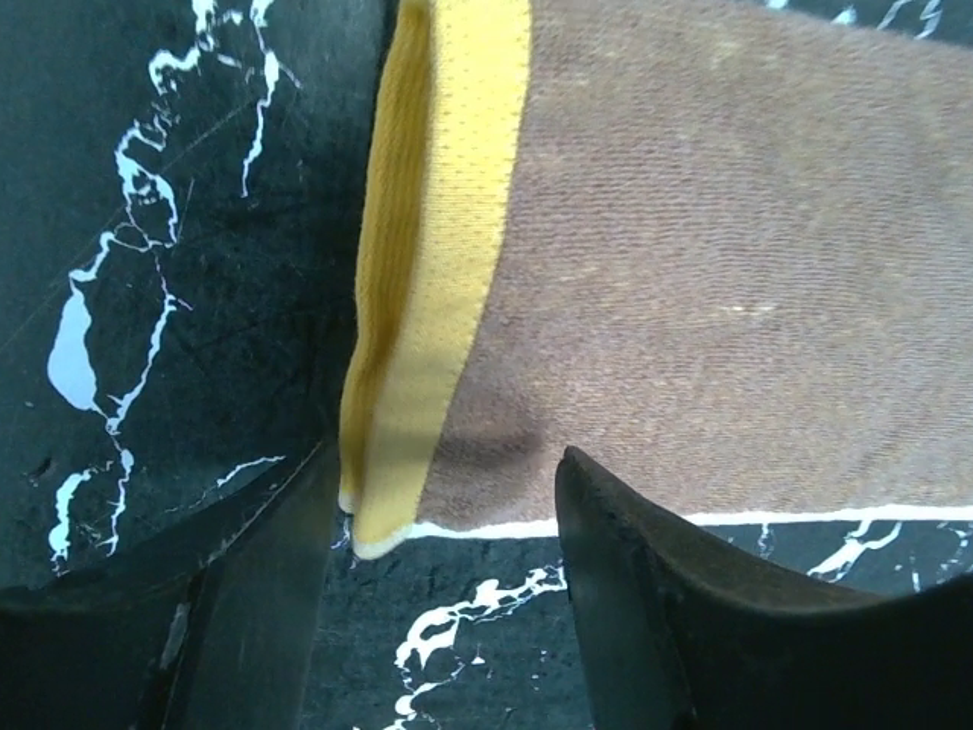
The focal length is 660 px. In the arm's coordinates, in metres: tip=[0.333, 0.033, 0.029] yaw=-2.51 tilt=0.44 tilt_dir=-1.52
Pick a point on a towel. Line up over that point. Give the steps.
Towel: pixel (735, 254)
Where the gripper would land: (441, 449)
Error right in the picture ≈ 0.071 m
Error up in the picture ≈ 0.038 m
Picture right, in the arm's axes = (cos(yaw), sin(yaw)) = (cos(-2.51), sin(-2.51)) = (-0.807, -0.590)
Picture up, in the arm's axes = (-sin(yaw), cos(yaw)) = (0.590, -0.807)
Move = error right * picture right + error up * picture up = 0.071 * (-0.807, -0.590) + 0.038 * (0.590, -0.807) = (-0.035, -0.073) m
New position = tip + move = (0.333, 0.033) + (-0.035, -0.073) = (0.298, -0.040) m
Distance to move = sqrt((-0.035)^2 + (-0.073)^2) = 0.081 m
Already lined up (within 0.02 m)? 0.081 >= 0.02, so no
